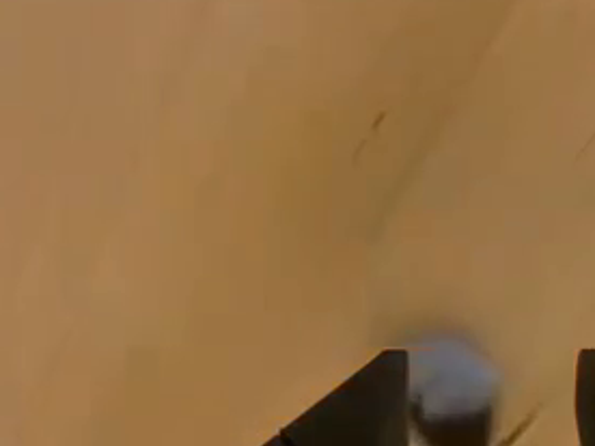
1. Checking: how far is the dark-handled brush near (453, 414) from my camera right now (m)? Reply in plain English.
From where the picture was taken, the dark-handled brush near (453, 414) is about 0.158 metres away.
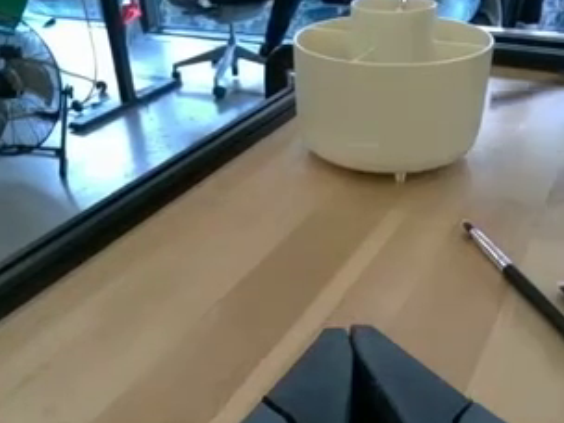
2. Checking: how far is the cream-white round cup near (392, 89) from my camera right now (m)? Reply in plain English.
From where the picture was taken, the cream-white round cup near (392, 89) is about 0.411 metres away.
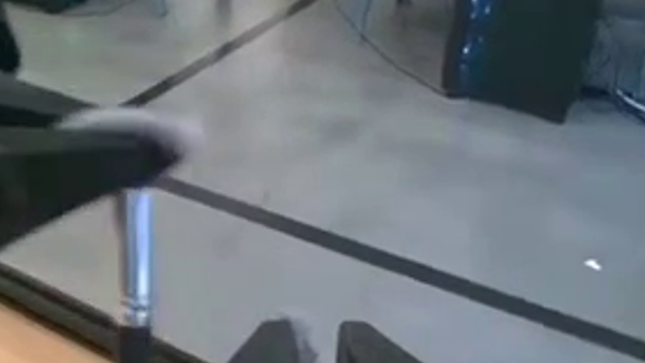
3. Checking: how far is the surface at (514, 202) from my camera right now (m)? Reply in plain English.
From where the picture was taken, the surface at (514, 202) is about 2.322 metres away.
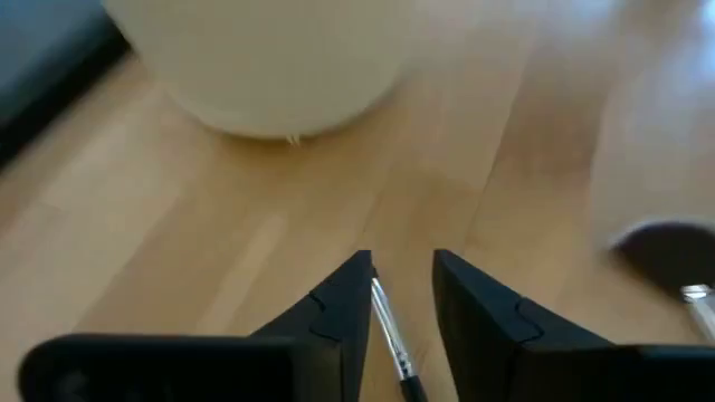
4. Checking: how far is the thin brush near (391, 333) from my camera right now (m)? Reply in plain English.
From where the picture was taken, the thin brush near (391, 333) is about 0.146 metres away.
